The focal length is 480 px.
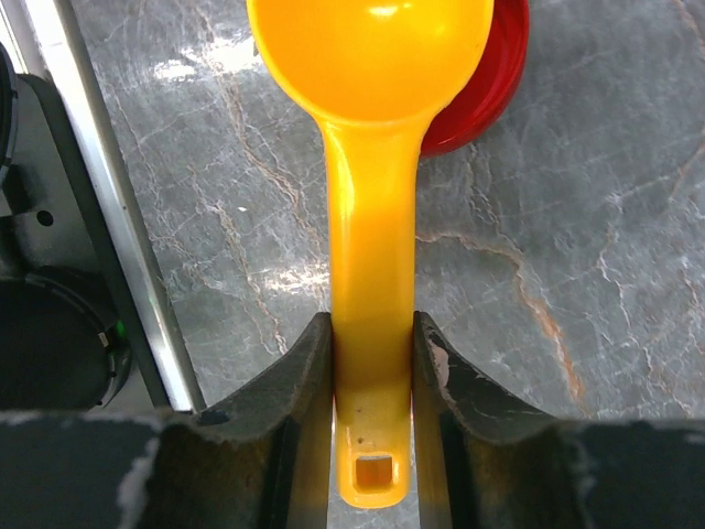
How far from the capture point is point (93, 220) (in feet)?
0.622

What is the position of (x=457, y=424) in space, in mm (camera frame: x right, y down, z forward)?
(15, 23, 67)

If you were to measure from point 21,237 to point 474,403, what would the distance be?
0.613 feet

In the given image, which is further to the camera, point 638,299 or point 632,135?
point 638,299

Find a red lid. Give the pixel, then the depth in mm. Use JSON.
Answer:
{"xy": [488, 88], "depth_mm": 150}

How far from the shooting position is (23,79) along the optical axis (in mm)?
170

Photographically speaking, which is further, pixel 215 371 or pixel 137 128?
pixel 215 371

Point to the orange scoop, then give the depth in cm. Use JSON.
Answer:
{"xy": [372, 220], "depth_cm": 11.9}

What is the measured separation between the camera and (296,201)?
0.596ft

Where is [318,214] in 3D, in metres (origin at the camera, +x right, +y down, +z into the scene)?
(-0.013, -0.019, 0.183)

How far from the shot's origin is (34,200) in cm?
18.4

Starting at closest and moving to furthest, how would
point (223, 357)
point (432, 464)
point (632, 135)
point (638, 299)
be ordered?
point (432, 464), point (632, 135), point (638, 299), point (223, 357)

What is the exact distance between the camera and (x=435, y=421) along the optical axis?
0.256 feet

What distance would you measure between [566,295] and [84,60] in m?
0.199

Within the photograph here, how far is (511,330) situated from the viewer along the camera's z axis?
7.61 inches

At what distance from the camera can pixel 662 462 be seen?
31 millimetres

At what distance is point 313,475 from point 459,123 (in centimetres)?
11.6

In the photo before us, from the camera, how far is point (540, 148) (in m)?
0.167

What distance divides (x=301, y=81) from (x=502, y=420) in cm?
8.9
